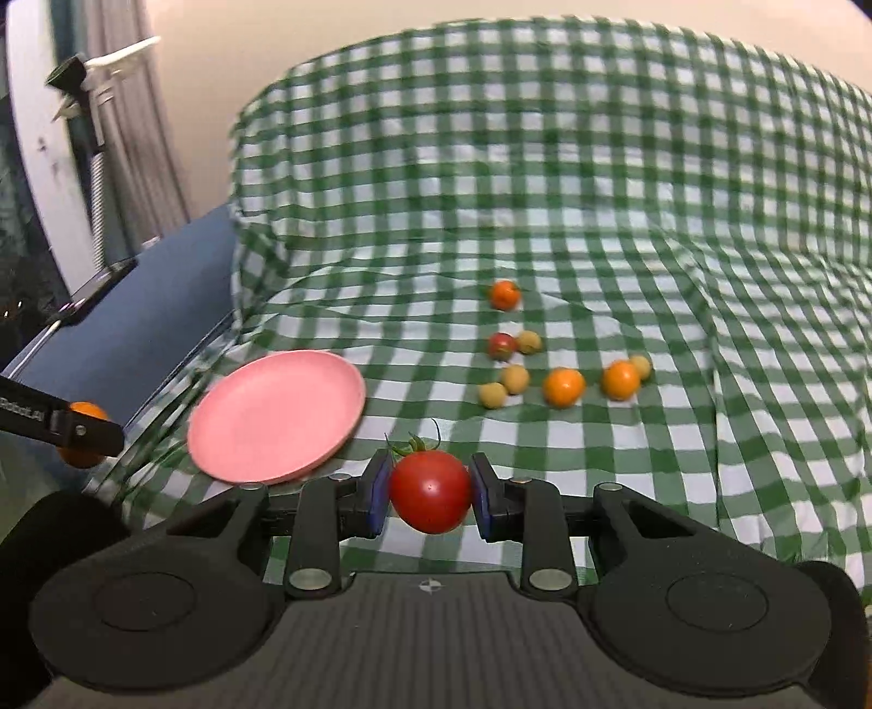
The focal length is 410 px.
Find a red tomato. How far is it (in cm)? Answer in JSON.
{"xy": [431, 491], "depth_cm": 11.5}
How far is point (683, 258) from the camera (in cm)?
54.3
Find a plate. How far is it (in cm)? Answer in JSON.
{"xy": [278, 415], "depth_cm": 41.2}
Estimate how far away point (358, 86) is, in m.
0.595
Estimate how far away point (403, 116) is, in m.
0.605
